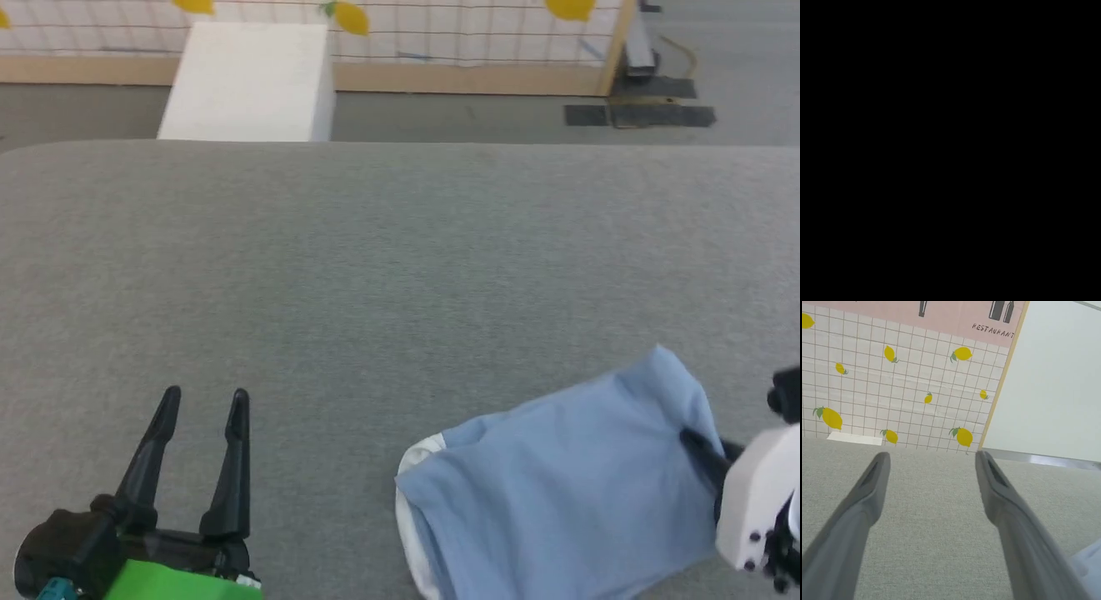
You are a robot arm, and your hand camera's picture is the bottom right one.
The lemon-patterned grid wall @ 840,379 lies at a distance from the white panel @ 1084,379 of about 123.1 centimetres.
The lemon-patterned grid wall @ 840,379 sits 80.4 centimetres from the camera.
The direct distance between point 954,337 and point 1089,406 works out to 94.1 centimetres.
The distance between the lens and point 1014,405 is 121.5 centimetres.
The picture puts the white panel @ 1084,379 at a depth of 123.4 centimetres.
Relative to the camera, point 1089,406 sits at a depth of 132.6 centimetres.
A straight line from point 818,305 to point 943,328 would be 44.8 centimetres long.
